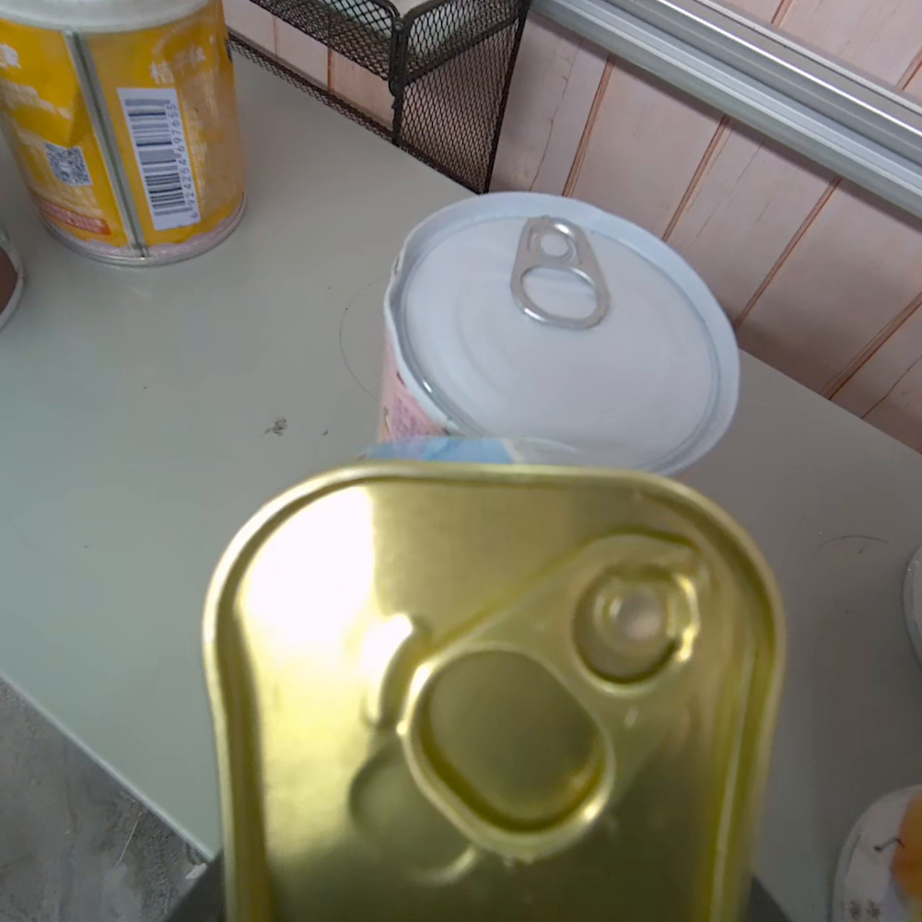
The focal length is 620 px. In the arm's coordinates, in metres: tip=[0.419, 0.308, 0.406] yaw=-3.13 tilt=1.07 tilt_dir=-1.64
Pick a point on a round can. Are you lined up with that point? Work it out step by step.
Round can: at (90, 17)
Going straight down, the gripper lands at: (429, 852)
Gap right in the image ≈ -0.089 m
Gap up in the image ≈ 0.147 m
Image right, in the arm's axes = (cos(yaw), sin(yaw)) = (cos(-3.13), sin(-3.13)) = (-1.000, -0.012)
Image up, in the arm's axes = (-sin(yaw), cos(yaw)) = (0.012, -1.000)
Move = gap right * image right + gap up * image up = -0.089 * (-1.000, -0.012) + 0.147 * (0.012, -1.000) = (0.091, -0.146) m
New position = tip + move = (0.419, 0.308) + (0.091, -0.146) = (0.510, 0.162) m
Length of the move = sqrt(0.091^2 + (-0.146)^2) = 0.172 m
Lined up (within 0.02 m)? 0.172 >= 0.02, so no
